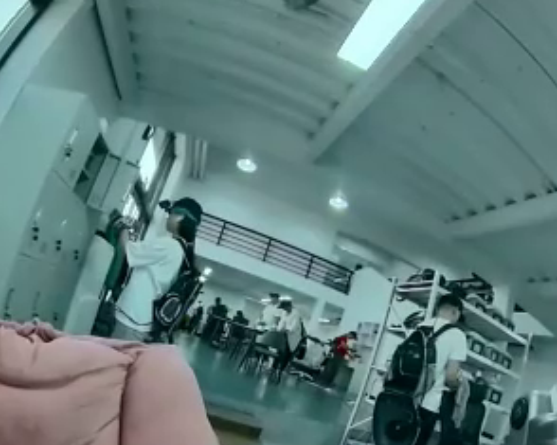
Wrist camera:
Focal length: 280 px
> what depth is the surface at <25, 391> at
1: 0.42 meters
2: 0.10 meters
3: 0.26 meters
4: 0.16 meters
3: 0.26 meters
> Tell me the distance between the surface at <25, 391> and the surface at <298, 237>.
1: 4.26 meters
2: 2.23 meters
1: 4.26 meters
> Is the surface at <55, 165> or is the surface at <220, 216> the farther one from the camera?
1: the surface at <220, 216>
2: the surface at <55, 165>
1: the surface at <220, 216>
> Checking: how far is the surface at <345, 266> from my camera right now?
1: 2.58 meters
2: 13.88 meters
3: 4.53 meters
4: 7.93 meters
3: 4.53 meters
> Guess how far the surface at <55, 391> is from the lens.
1: 0.30 meters
2: 0.21 meters
3: 0.15 meters
1: 0.30 meters
